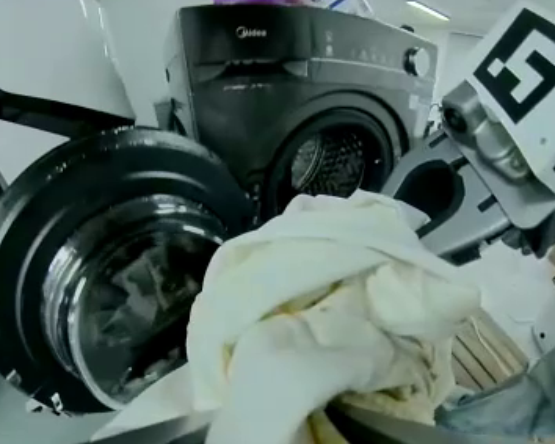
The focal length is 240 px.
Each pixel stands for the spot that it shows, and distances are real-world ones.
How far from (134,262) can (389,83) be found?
570 millimetres

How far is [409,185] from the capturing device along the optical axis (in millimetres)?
182

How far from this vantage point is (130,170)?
0.249m

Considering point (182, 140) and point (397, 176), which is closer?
point (397, 176)

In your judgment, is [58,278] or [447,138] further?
[58,278]

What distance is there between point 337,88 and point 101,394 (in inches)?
23.56

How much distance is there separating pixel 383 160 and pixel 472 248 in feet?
1.732

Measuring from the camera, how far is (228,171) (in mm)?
368

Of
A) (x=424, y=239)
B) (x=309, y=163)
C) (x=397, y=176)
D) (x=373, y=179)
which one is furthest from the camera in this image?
(x=309, y=163)

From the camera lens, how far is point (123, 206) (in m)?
0.247

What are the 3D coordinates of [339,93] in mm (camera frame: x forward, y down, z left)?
(443, -249, -115)

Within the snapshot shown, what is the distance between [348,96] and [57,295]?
0.555 m

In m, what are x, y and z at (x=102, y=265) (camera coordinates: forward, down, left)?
(0.214, 0.037, 0.185)

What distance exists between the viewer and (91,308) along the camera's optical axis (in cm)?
20.0

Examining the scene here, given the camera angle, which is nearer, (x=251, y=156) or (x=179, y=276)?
(x=179, y=276)

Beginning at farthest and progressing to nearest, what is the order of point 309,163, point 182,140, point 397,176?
1. point 309,163
2. point 182,140
3. point 397,176

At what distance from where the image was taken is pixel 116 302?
0.225 meters

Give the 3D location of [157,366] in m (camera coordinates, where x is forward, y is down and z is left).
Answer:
(0.265, 0.193, 0.171)

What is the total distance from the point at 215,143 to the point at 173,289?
257 millimetres

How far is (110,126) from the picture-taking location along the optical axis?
440mm

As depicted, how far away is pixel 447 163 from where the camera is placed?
0.148m

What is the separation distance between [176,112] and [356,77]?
1.090 ft

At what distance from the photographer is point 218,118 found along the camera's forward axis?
389 mm
